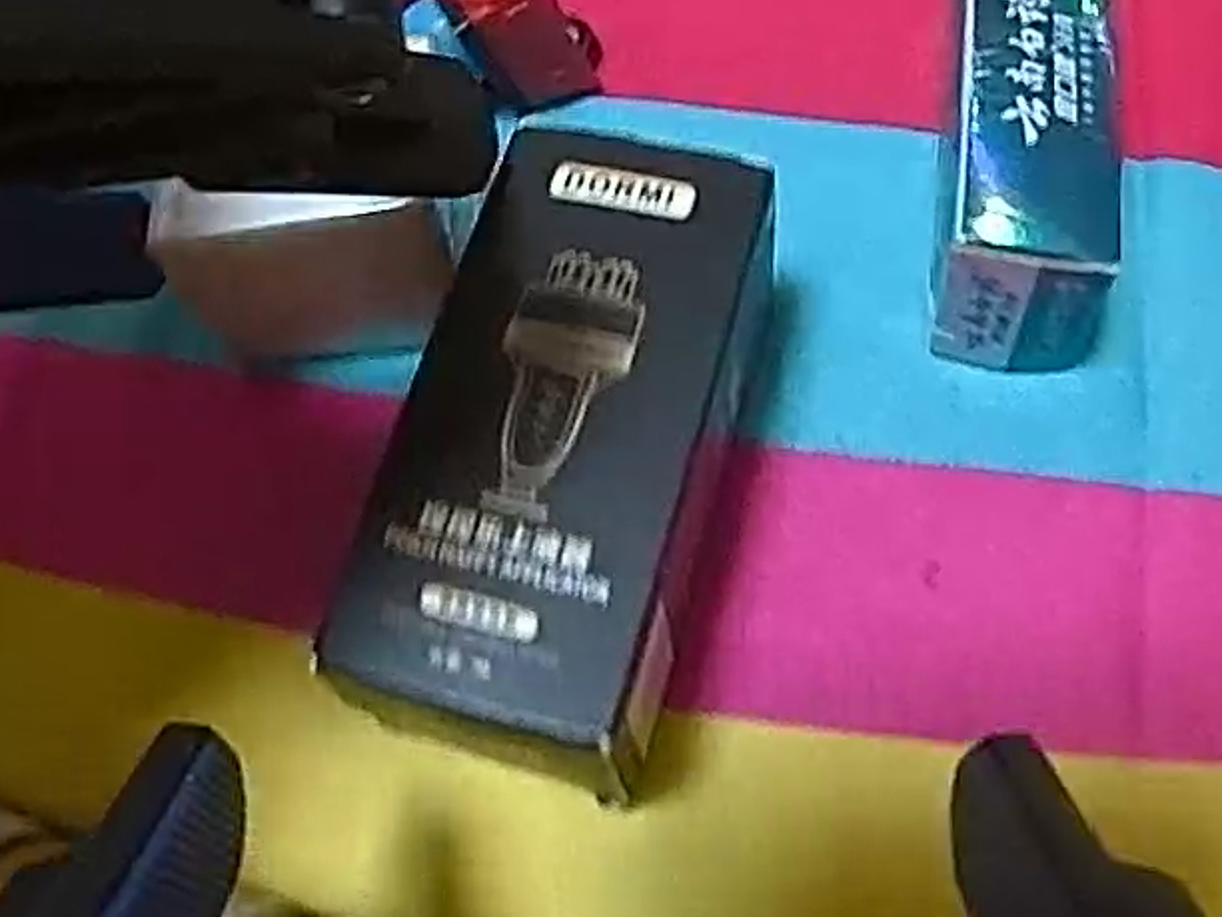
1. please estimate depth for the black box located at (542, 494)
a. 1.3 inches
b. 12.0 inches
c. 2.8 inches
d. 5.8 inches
d.
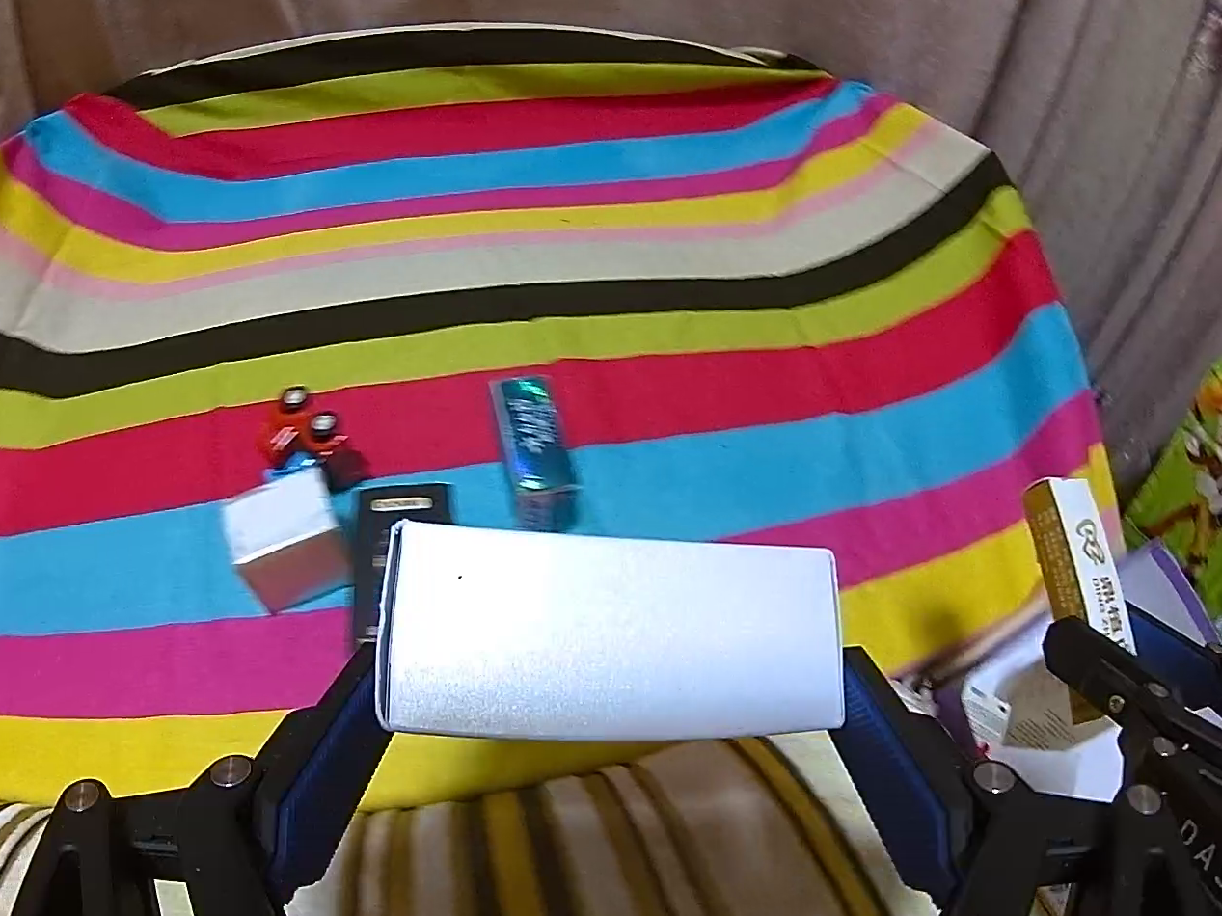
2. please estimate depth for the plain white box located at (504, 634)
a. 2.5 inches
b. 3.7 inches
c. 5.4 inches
b.
